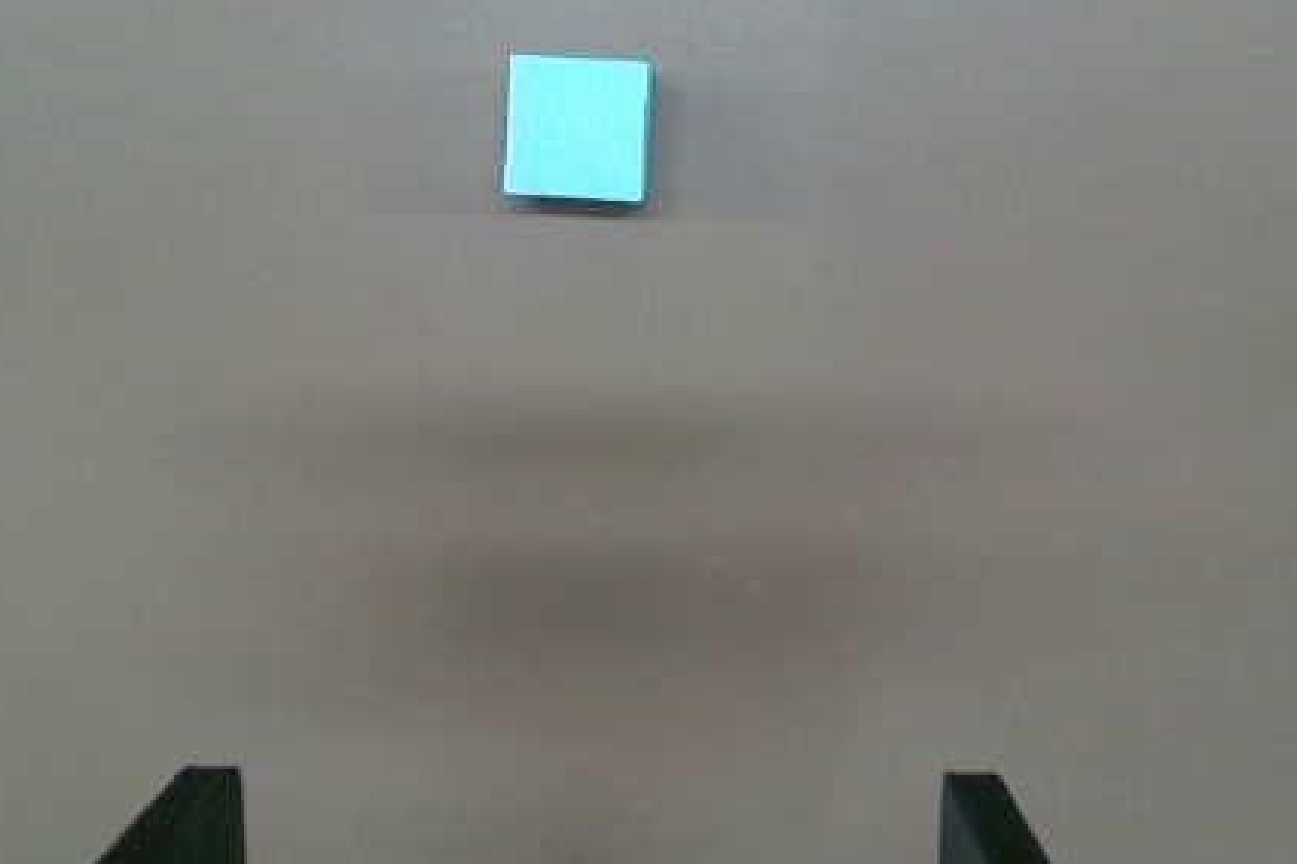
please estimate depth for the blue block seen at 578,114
That's 51.6cm.

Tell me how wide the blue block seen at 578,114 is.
My estimate is 6.1cm.

